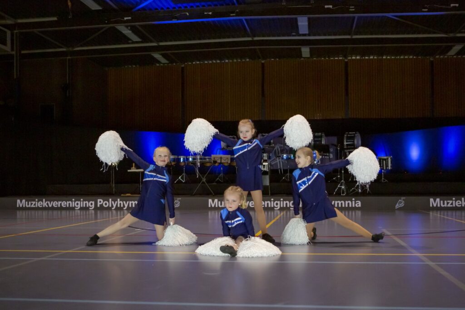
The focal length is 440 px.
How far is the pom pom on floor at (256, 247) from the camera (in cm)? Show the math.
Endpoints: (236, 254), (281, 251)
Real span: about 34.4 cm
Span in the image = sqrt((281 - 236)^2 + (254 - 251)^2) = 45 px
Depth = focal length * real span / span in the image = 440 * 34.4 / 45 = 336.4 cm
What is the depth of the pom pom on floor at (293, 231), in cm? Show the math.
Endpoints: (280, 240), (309, 240)
Real span: about 26.2 cm
Span in the image = 309 - 280 = 29 px
Depth = focal length * real span / span in the image = 440 * 26.2 / 29 = 397.5 cm
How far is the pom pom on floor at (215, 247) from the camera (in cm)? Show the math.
Endpoints: (195, 251), (234, 240)
Real span: about 31.9 cm
Span in the image = sqrt((234 - 195)^2 + (251 - 240)^2) = 41 px
Depth = focal length * real span / span in the image = 440 * 31.9 / 41 = 342.3 cm
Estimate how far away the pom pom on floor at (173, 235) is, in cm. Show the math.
Endpoints: (155, 242), (196, 242)
Real span: about 36.8 cm
Span in the image = 196 - 155 = 41 px
Depth = focal length * real span / span in the image = 440 * 36.8 / 41 = 394.9 cm
